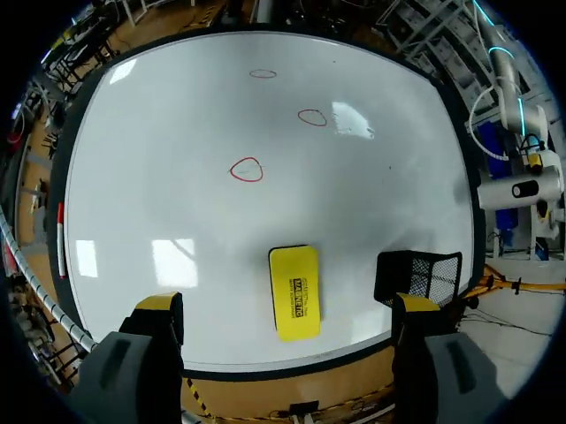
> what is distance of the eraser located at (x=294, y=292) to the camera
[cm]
18.2 cm
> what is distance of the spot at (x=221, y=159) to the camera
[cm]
20.6 cm
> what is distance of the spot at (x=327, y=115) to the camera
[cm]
23.6 cm
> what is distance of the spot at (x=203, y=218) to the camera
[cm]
19.8 cm
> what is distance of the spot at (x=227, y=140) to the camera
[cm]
20.8 cm
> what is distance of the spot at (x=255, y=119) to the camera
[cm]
21.7 cm
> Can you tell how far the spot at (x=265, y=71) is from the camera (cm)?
22.5 cm
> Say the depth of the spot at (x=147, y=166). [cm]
18.7 cm
